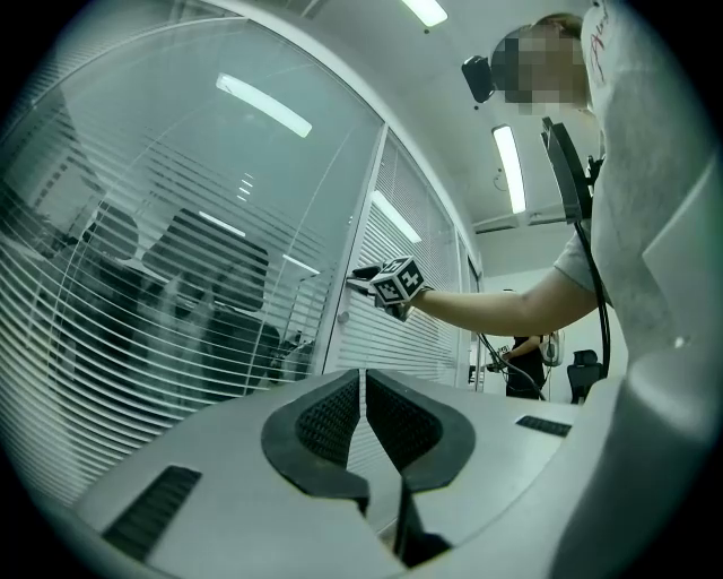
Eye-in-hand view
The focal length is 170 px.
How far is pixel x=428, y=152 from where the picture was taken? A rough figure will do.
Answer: I'd estimate 1.44 m.
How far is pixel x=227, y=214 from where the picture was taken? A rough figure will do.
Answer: I'd estimate 0.29 m.
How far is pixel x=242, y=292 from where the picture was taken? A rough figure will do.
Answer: I'd estimate 0.31 m.
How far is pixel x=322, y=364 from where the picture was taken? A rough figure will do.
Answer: I'd estimate 0.40 m.
